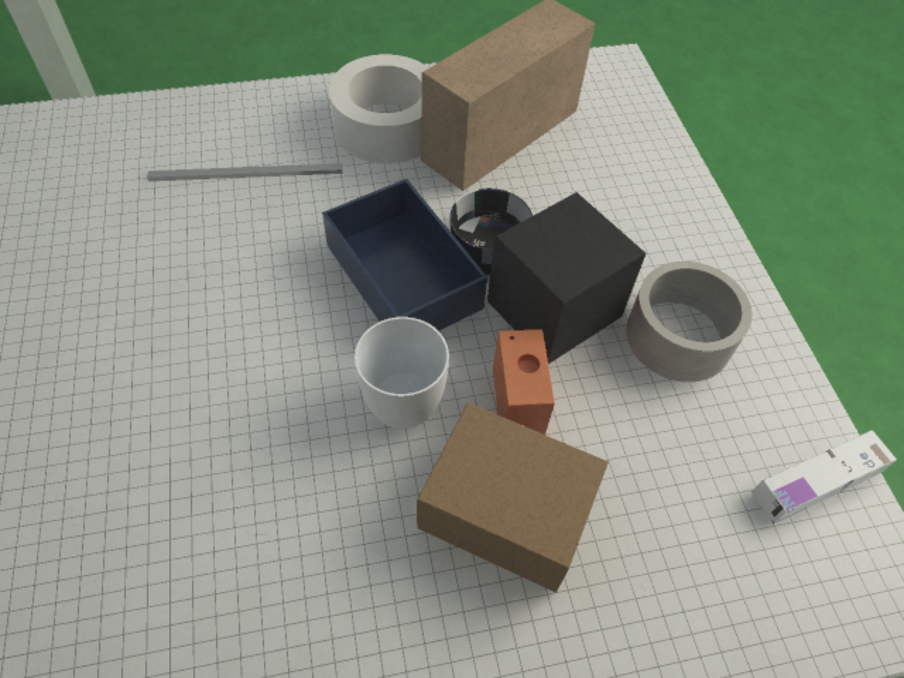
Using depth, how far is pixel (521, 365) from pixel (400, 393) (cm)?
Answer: 10.5
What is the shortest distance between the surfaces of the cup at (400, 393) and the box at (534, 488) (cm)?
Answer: 2.3
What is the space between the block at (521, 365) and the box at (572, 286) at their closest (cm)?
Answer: 1.1
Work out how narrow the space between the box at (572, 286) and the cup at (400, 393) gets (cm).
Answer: 8.4
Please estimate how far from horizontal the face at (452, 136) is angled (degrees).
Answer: 90
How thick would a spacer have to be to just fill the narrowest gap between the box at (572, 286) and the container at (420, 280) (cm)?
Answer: 0.7
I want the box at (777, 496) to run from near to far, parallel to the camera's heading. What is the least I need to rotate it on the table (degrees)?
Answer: 63
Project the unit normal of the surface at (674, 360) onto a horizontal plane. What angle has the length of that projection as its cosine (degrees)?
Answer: 0
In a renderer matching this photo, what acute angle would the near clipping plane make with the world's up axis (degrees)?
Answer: 56
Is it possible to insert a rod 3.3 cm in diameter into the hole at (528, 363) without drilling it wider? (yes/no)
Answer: No
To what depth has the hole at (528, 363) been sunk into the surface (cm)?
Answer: 0.9
